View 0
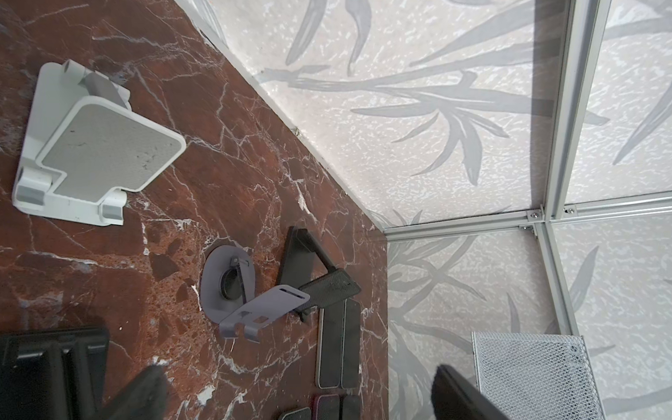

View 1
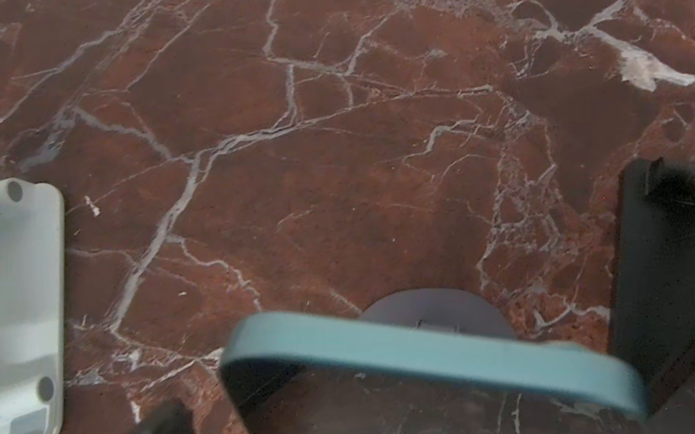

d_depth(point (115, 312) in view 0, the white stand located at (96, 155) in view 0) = 49 millimetres.
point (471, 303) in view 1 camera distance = 240 millimetres.
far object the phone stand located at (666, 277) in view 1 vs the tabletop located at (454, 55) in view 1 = The tabletop.
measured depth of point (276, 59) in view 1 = 288 millimetres.
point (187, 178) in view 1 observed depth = 283 millimetres.
